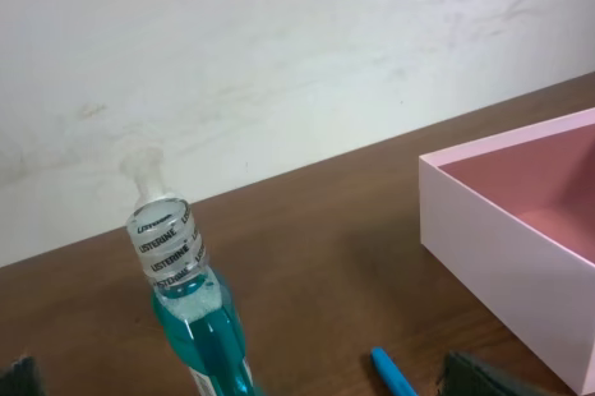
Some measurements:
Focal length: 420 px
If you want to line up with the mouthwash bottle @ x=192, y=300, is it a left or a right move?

left

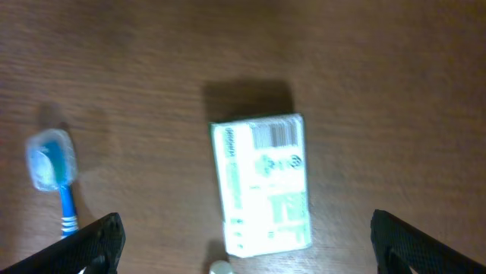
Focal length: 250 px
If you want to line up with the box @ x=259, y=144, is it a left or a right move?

right

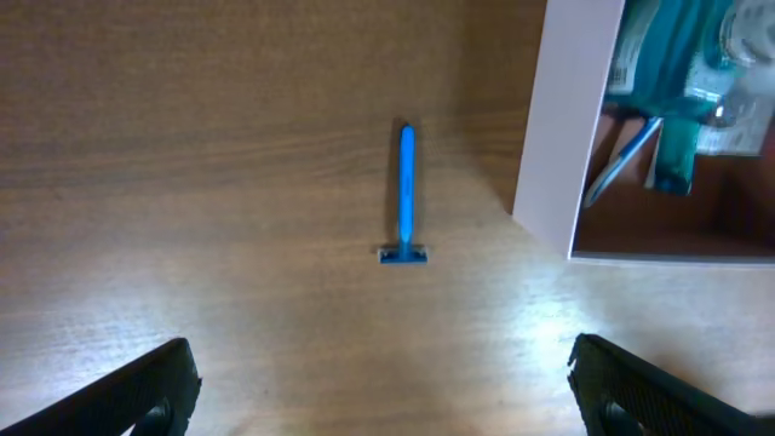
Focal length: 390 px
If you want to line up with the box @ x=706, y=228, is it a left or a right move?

right

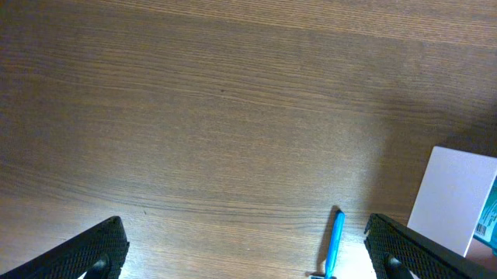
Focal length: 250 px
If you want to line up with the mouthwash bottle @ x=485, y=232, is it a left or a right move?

right

